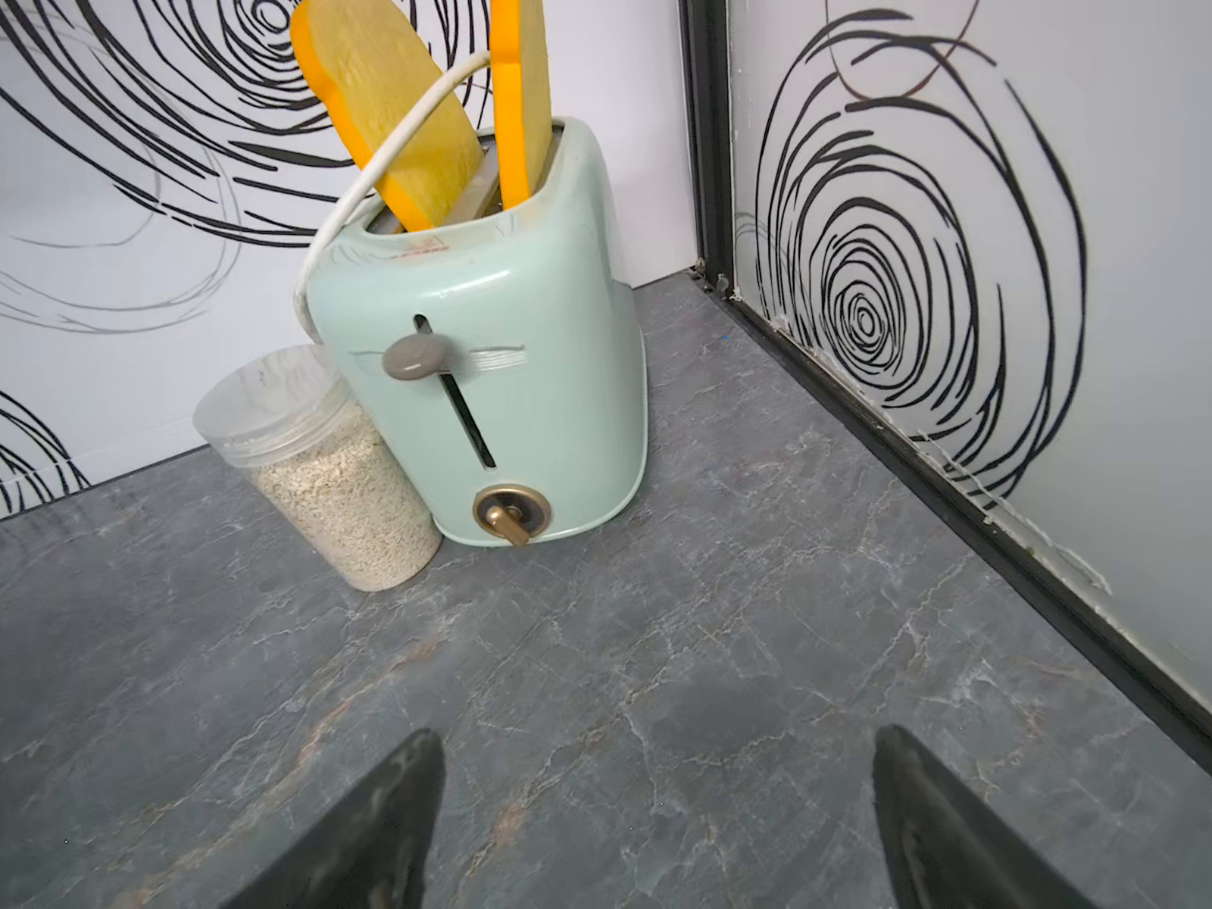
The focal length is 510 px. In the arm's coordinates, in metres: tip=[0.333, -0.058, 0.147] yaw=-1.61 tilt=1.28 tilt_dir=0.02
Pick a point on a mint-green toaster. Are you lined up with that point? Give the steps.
Mint-green toaster: pixel (483, 370)
Where the gripper would land, going straight down: (728, 884)
Gap right in the image ≈ -0.078 m
Gap up in the image ≈ 0.141 m
Image right, in the arm's axes = (cos(yaw), sin(yaw)) = (cos(-1.61), sin(-1.61)) = (-0.039, -0.999)
Image up, in the arm's axes = (-sin(yaw), cos(yaw)) = (0.999, -0.039)
Move = gap right × image right + gap up × image up = -0.078 × (-0.039, -0.999) + 0.141 × (0.999, -0.039) = (0.144, 0.072) m
Goal = tip + move = (0.333, -0.058) + (0.144, 0.072) = (0.477, 0.014) m
Distance to move = √(0.144² + 0.072²) = 0.161 m
Lined up (within 0.02 m)? 0.161 ≥ 0.02, so no
